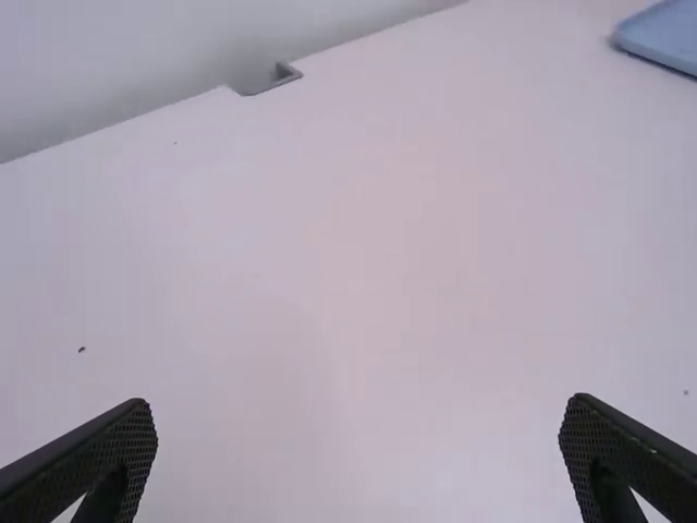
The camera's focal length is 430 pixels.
### I want to know how far the spot at pixel (50, 438) is from the camera. Measure in cm.
18.5

### What's the depth to the spot at pixel (552, 389)? Measure in cm.
21.2

### I'm trying to tell which is farther from the camera, the spot at pixel (435, 437) or the spot at pixel (410, 45).
spot at pixel (410, 45)

### depth from camera for the spot at pixel (607, 312)
Measure in cm.
24.4

